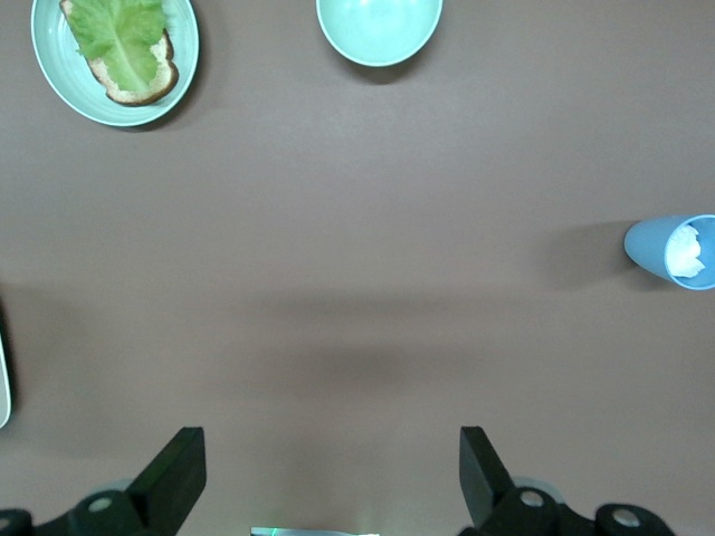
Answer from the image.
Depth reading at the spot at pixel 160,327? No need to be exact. about 0.60 m
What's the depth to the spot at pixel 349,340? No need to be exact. about 0.59 m
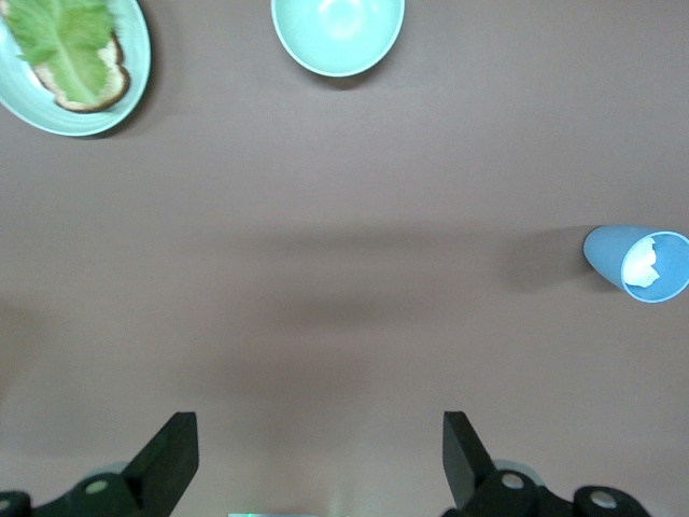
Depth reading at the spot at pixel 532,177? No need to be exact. about 0.51 m
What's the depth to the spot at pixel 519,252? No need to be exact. about 0.54 m
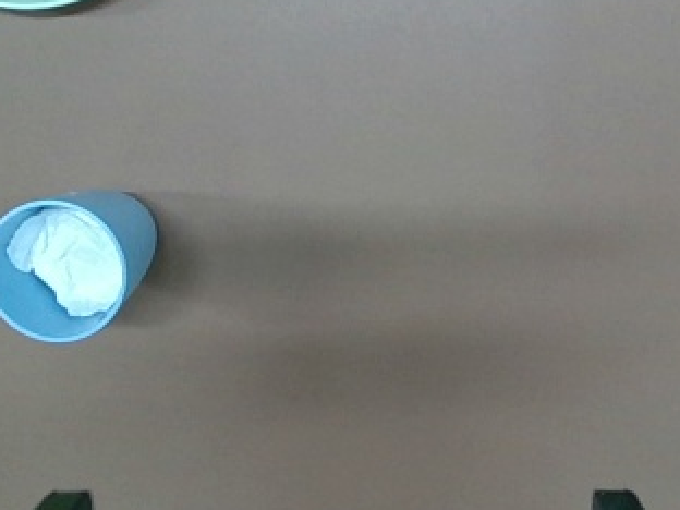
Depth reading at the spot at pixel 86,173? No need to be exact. about 0.56 m
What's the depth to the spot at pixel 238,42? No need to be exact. about 0.53 m
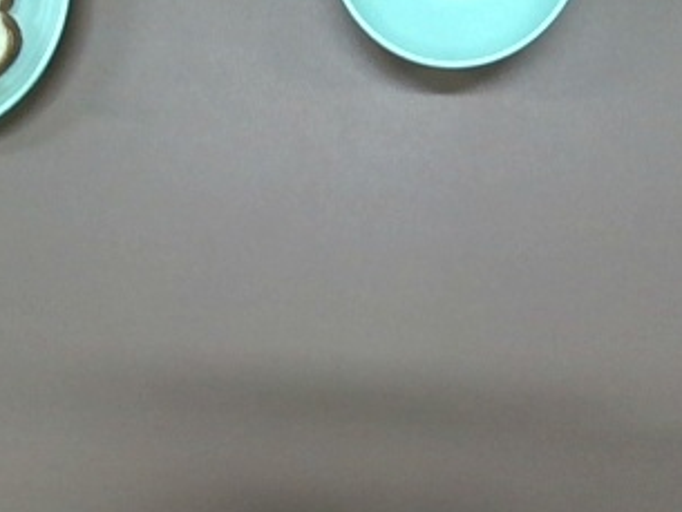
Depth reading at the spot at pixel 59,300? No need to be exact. about 0.54 m
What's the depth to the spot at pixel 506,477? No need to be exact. about 0.54 m
